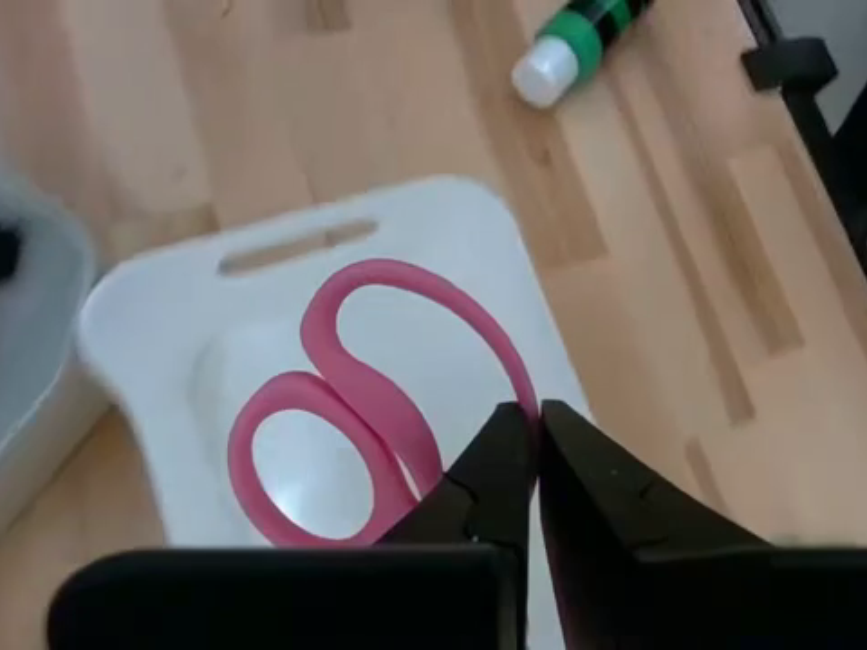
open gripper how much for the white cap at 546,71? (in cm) 3.2 cm
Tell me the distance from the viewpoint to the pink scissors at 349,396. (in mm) 101 mm
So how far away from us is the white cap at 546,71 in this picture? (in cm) 28.3 cm
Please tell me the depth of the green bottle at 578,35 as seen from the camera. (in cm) 28.7 cm
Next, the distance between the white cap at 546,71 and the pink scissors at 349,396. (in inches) 9.2 in
